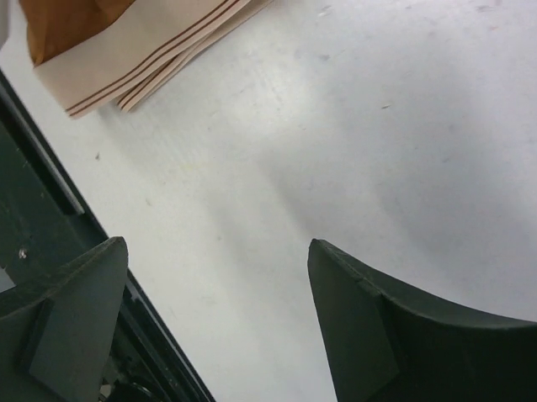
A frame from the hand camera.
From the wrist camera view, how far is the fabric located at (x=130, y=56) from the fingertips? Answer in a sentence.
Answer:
I estimate 13.5 cm.
